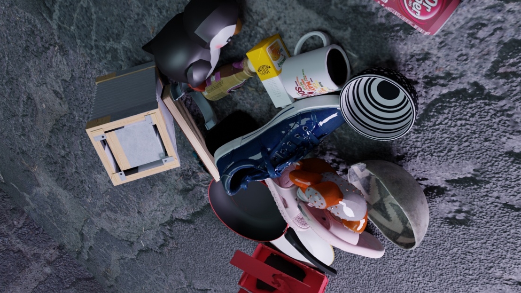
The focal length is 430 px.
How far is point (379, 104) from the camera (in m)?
0.657
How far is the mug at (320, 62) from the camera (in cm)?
72.9
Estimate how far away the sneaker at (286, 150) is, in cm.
79.1
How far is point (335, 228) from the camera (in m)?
0.857
